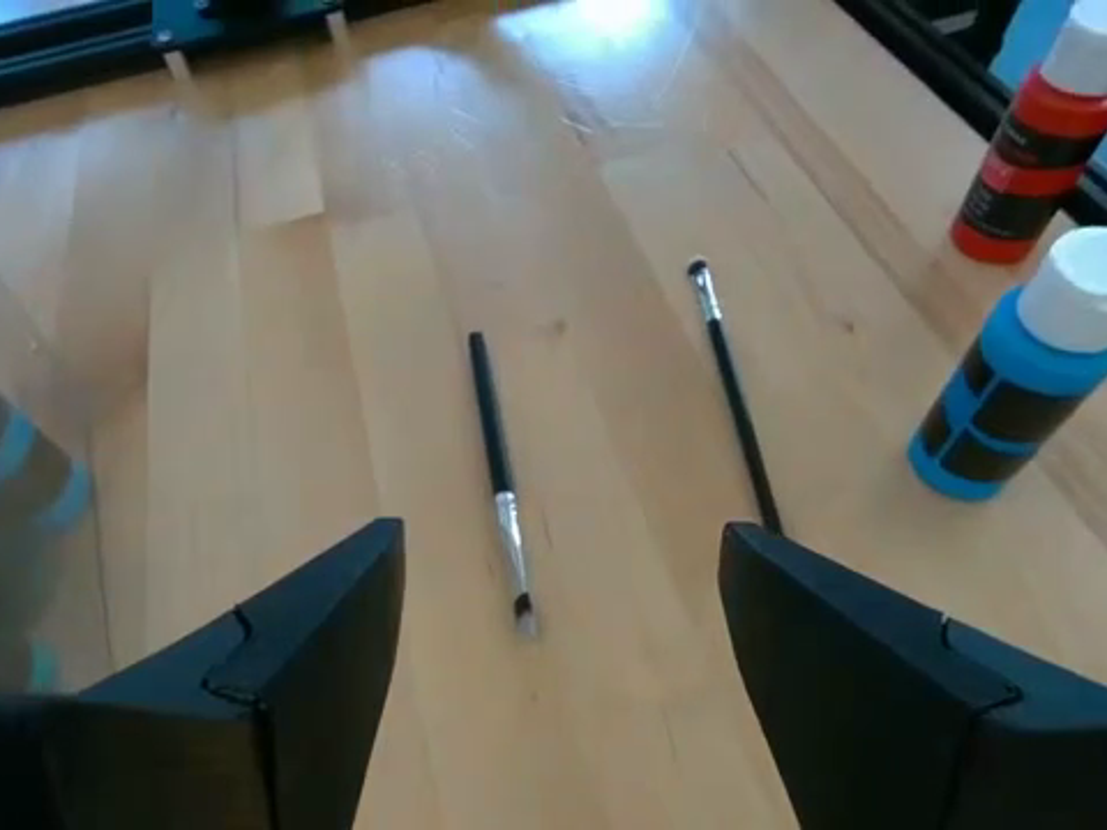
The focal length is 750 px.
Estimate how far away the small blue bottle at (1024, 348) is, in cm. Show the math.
Real size ≈ 3.4 cm
Edge pixels: (991, 316), (1081, 402)
Size in pixels = √((1081 - 991)² + (402 - 316)²) = 124 px
Distance = focal length · real size / size in pixels = 750 · 3.4 / 124 = 20.6 cm
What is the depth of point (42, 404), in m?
0.34
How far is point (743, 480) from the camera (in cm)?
27.7
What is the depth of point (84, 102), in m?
0.48
